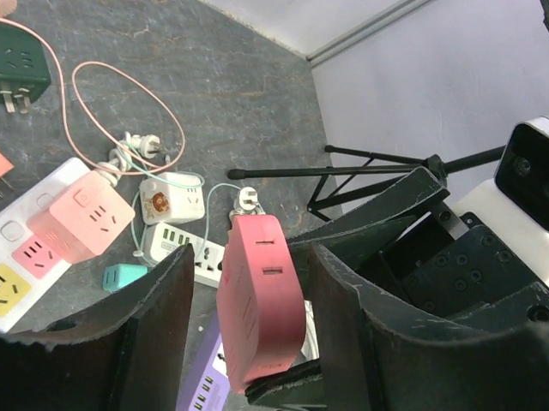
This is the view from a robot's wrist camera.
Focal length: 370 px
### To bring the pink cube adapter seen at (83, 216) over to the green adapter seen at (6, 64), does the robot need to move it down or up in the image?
up

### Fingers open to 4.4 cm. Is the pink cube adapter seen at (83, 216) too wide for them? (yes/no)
yes

